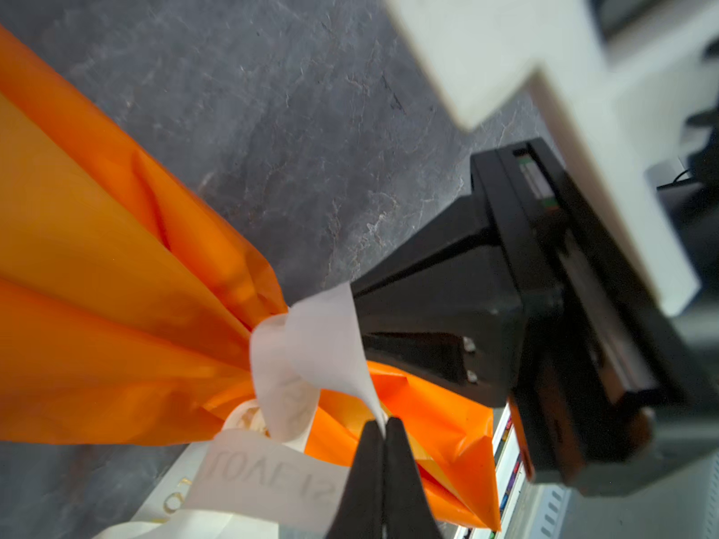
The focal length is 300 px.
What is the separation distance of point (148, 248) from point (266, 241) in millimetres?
93

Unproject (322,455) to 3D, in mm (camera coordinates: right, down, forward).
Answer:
(-18, 88, 157)

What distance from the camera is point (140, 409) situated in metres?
0.132

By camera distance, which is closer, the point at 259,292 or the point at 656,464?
the point at 656,464

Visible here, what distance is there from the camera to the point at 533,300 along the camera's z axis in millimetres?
72

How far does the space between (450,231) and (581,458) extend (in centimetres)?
6.4

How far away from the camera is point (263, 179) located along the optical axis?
0.688ft

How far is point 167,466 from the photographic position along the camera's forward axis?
177 millimetres

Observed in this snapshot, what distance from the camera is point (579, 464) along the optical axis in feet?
0.225

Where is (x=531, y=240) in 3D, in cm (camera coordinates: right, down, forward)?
(4.7, -0.7, 8.1)

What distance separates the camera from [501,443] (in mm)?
283

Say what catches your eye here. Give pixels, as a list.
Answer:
- cream ribbon [314,335]

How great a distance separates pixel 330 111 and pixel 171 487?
0.248 metres

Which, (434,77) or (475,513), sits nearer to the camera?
(434,77)

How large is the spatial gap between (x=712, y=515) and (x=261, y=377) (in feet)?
2.458

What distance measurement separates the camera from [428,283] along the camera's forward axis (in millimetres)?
92

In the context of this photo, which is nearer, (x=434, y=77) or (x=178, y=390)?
(x=434, y=77)

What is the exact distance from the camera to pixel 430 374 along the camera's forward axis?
0.380 feet
